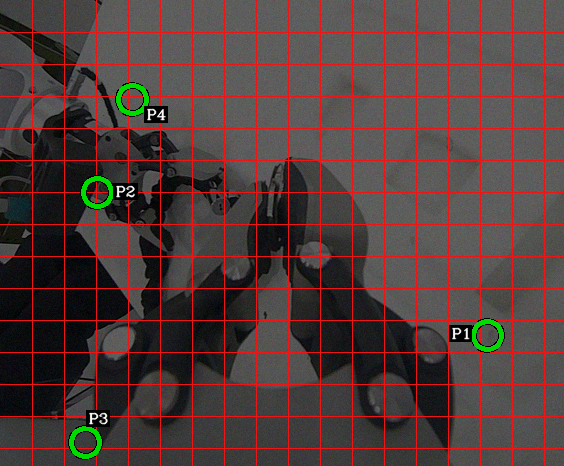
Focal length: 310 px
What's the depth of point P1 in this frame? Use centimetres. 22.2 centimetres
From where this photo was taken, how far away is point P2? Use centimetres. 31.0 centimetres
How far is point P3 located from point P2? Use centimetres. 35.3 centimetres
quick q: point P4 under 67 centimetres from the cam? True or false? true
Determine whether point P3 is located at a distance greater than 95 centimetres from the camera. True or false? false
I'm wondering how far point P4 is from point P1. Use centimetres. 53.9 centimetres
